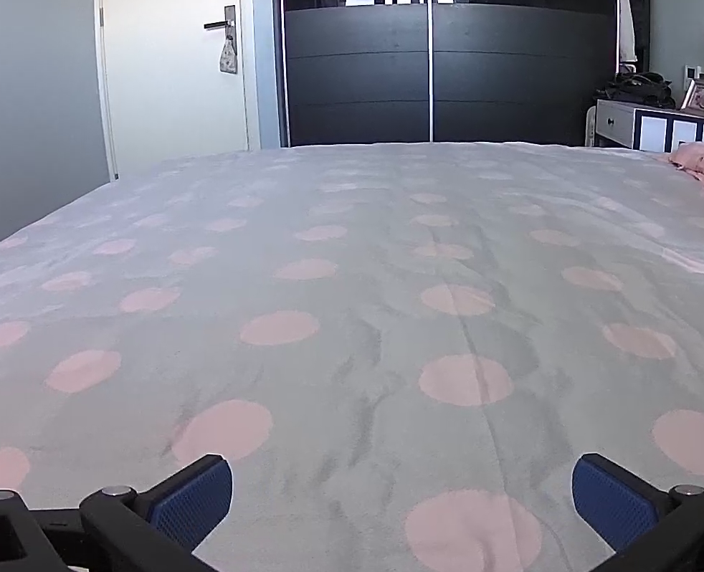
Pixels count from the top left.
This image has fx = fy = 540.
Distance of the spot at x=338, y=79 from camera < 4 metres? True or false?
Answer: true
depth check: the spot at x=464, y=112 vs the spot at x=338, y=163, which is farther
Answer: spot at x=464, y=112
How far off is the spot at x=528, y=345 from whoever took this picture, in meters? Just the number.
Answer: 0.44
Depth order question: does the spot at x=398, y=30 come after the spot at x=658, y=112 going away from the camera? True or false?
Answer: true
